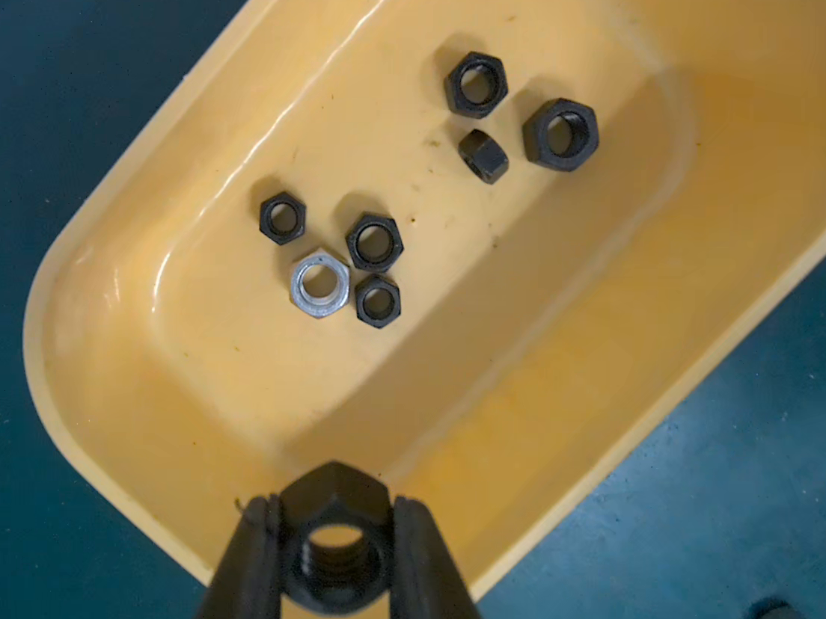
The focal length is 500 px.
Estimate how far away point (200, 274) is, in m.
0.20
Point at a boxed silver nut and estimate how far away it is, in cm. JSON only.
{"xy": [319, 276], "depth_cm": 20.1}
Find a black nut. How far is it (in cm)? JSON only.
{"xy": [334, 579], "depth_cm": 9.0}
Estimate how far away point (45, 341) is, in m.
0.15
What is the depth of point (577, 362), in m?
0.19
